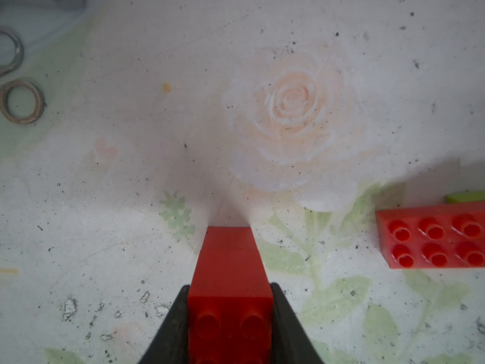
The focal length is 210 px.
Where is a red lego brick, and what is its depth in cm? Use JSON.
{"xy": [230, 297], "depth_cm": 7.4}
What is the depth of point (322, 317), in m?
0.160
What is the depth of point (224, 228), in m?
0.151
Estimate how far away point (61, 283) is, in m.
0.156
